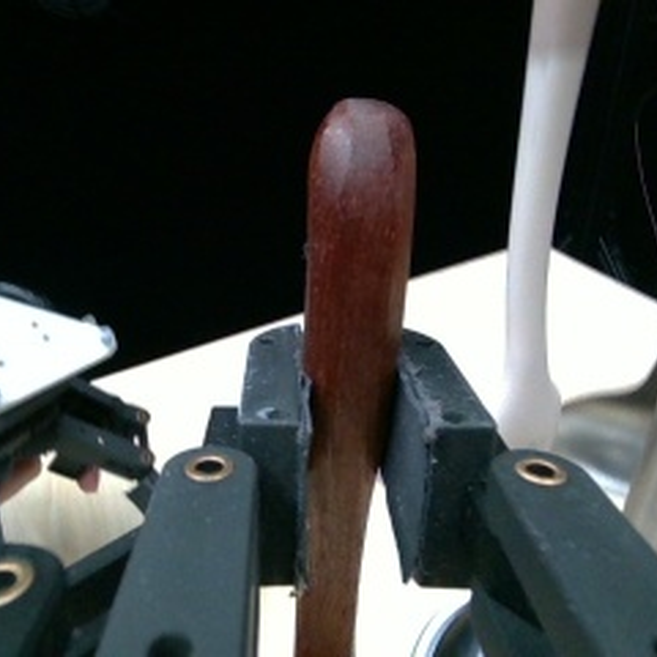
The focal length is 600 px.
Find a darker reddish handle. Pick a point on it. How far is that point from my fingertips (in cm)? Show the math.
Where the fingertips would meet: pixel (328, 363), depth ≈ 11.2 cm
Darker reddish handle: pixel (359, 212), depth ≈ 7.5 cm
Ahead = object depth - fingertip depth = 7.5 - 11.2 = -3.7 cm
Right of the fingertips ≈ 0.1 cm
Down from the fingertips ≈ -2.1 cm
Total distance = √(ahead² + right² + down²) = √((-3.7)² + 0.1² + (-2.1)²) = 4.3 cm
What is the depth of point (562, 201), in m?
1.37
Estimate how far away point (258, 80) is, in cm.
101.5
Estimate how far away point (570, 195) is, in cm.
134.7
